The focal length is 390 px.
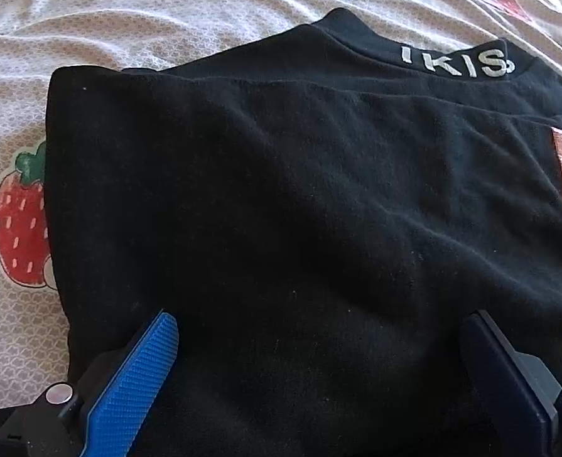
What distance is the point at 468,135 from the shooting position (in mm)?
155

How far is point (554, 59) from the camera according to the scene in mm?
247

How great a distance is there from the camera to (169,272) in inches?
4.48

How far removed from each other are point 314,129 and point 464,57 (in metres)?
0.130

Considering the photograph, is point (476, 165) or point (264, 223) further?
point (476, 165)

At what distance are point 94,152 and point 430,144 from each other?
130mm

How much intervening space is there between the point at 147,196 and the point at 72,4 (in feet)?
0.698

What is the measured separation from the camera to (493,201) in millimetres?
138

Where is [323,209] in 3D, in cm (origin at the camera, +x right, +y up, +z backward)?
(1.3, 0.6, -11.7)

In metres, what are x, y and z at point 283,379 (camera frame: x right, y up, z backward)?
(0.000, -0.041, -0.099)

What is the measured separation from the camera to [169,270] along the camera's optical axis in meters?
0.114

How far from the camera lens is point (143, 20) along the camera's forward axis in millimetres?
201

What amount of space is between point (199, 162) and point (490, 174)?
11.7 cm

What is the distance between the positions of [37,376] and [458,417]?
0.452 ft

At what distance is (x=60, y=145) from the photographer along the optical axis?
4.98 inches

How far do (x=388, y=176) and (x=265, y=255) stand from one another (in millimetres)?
54

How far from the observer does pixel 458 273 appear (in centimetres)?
11.3

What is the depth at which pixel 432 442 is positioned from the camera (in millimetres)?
99

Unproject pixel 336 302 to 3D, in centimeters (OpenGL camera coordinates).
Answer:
(1.6, -2.1, -10.9)

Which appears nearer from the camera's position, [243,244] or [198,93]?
[243,244]

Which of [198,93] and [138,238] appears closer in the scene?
[138,238]
